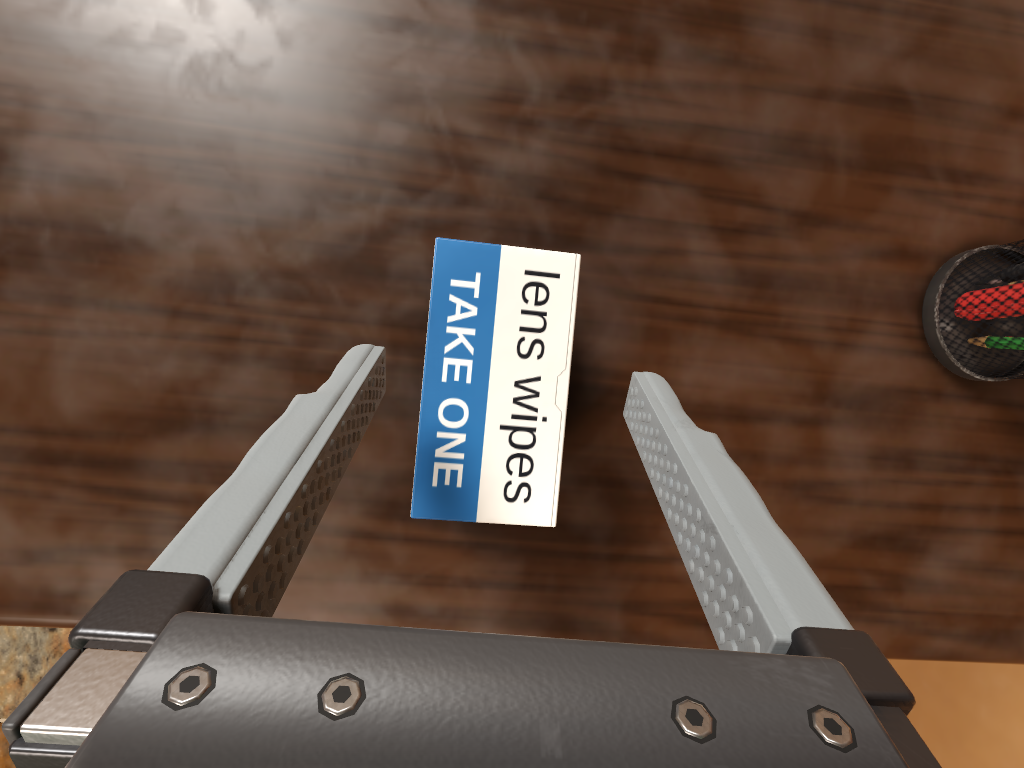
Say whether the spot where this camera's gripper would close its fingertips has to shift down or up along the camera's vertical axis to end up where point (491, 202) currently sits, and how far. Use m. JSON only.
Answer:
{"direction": "up", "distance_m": 0.101}

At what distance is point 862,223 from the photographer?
0.303m

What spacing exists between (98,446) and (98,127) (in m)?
0.166

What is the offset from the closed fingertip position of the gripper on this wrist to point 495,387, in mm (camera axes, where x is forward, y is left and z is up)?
(29, 5, -2)

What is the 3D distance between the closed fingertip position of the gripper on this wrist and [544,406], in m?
0.036

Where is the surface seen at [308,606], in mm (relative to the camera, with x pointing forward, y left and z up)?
(275, 111, -122)

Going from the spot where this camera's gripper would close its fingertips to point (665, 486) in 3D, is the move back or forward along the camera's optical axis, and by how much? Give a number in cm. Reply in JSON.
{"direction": "back", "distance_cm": 4.1}

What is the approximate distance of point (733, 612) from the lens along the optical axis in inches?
3.51

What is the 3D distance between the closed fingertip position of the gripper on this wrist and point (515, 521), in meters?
0.064

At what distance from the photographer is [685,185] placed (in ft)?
0.956

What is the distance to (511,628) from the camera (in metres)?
0.286

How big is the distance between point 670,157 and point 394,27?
169 millimetres

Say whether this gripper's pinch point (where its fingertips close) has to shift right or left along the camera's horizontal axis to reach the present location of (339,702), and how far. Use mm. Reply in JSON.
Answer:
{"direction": "left", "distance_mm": 16}

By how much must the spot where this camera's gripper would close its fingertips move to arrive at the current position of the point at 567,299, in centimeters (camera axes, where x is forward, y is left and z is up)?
(3.1, -2.3, 3.3)

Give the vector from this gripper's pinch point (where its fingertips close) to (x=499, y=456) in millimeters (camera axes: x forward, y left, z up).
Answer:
(30, 4, -29)

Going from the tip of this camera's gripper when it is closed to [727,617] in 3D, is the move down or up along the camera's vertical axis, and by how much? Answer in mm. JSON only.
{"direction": "down", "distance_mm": 43}

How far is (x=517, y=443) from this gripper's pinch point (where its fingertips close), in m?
0.039

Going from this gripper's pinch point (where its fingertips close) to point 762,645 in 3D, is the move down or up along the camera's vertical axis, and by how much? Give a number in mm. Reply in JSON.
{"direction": "down", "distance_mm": 42}

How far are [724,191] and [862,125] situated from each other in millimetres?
97

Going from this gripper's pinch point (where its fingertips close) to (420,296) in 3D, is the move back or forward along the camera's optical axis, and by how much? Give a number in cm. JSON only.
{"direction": "forward", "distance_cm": 10.9}
